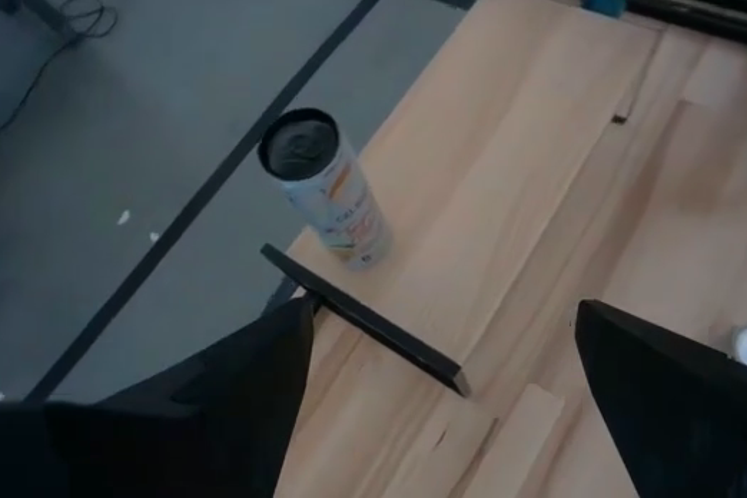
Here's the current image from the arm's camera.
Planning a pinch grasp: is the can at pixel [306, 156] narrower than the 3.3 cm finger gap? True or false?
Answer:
False.
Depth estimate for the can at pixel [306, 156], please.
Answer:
Around 28.5 cm.
